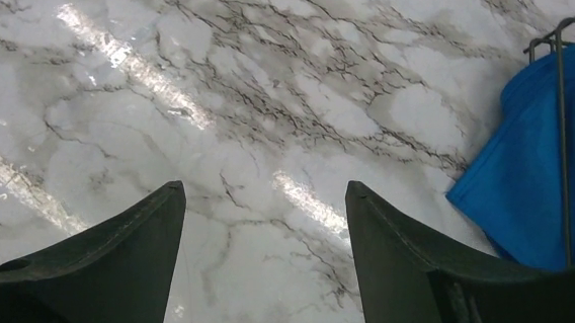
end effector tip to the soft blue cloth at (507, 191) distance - 22 cm.
